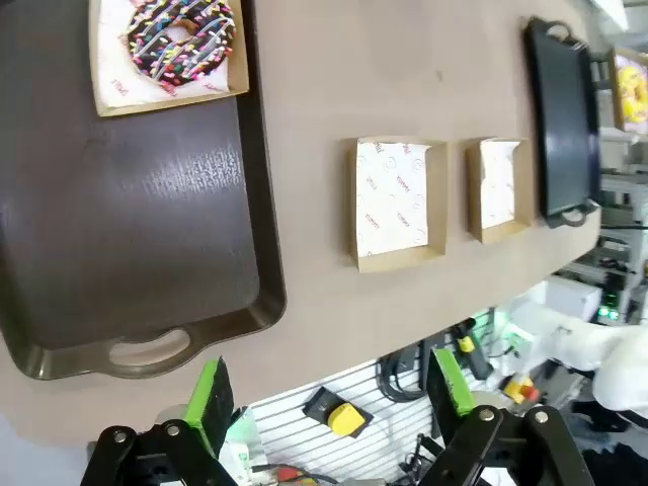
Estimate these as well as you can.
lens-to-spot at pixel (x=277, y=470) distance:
571 millimeters
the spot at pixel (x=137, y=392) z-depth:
332 millimeters
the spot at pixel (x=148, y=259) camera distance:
314 millimeters
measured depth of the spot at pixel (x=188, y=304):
339 millimeters
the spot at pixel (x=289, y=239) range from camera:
376 millimeters
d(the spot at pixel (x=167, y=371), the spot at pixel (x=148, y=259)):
107 millimeters
